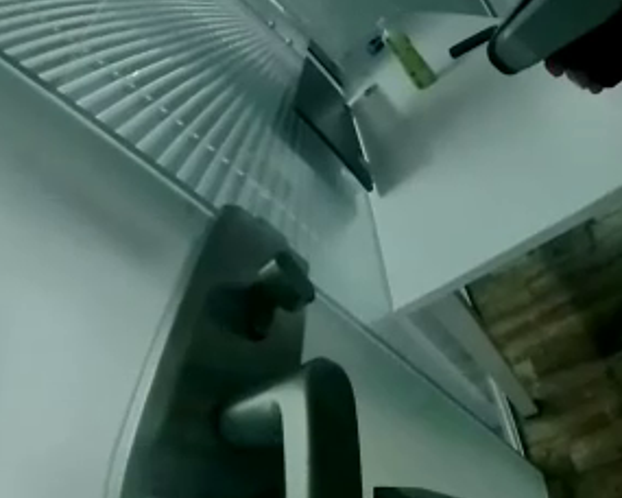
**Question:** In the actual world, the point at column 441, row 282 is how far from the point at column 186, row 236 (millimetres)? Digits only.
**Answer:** 328

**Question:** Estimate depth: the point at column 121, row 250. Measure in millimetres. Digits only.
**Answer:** 200

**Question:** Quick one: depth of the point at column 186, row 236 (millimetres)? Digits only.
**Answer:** 244

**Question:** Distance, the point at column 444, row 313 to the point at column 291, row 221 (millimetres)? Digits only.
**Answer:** 285

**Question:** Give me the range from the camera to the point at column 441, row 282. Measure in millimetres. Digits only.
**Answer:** 423

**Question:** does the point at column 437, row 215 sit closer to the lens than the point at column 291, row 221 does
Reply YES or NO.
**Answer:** NO

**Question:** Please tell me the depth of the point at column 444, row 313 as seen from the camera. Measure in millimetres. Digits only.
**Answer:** 499

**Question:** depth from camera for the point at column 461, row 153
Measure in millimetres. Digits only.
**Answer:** 570

